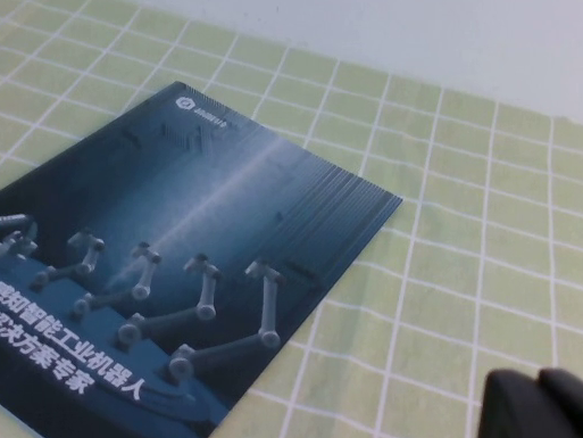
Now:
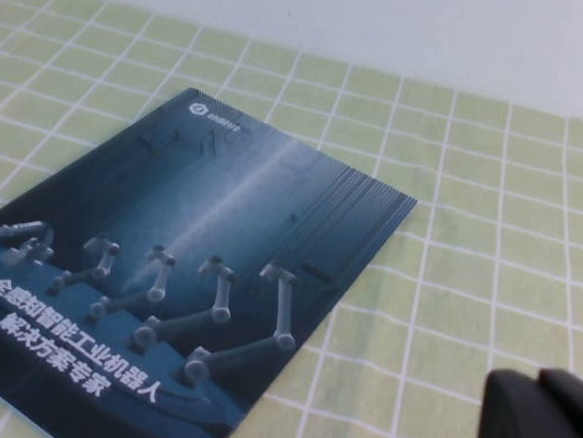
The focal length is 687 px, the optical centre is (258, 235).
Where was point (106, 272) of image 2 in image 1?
[90, 268]
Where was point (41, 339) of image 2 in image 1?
[24, 335]
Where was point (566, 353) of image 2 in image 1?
[549, 350]
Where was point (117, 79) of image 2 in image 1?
[103, 71]
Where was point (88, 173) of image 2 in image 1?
[73, 167]
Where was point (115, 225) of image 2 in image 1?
[100, 220]
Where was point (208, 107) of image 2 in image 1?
[195, 102]
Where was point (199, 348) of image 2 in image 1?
[184, 346]
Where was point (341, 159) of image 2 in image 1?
[328, 156]
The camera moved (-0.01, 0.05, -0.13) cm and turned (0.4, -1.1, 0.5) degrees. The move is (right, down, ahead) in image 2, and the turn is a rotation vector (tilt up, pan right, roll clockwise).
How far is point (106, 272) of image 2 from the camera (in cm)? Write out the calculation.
Same point in image 1: (90, 268)
Lens distortion: small
Without the rotation = (90, 268) rotated by (-0.4, 1.1, -0.5) degrees = (104, 274)
Disparity in x = 104 − 106 = -2 px, too small to triangulate
Depth ≈ 42.0 cm
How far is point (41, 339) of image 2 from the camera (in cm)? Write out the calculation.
Same point in image 1: (24, 335)
Lens distortion: small
Without the rotation = (24, 335) rotated by (-0.4, 1.1, -0.5) degrees = (39, 341)
Disparity in x = 39 − 41 = -2 px, too small to triangulate
Depth ≈ 38.2 cm
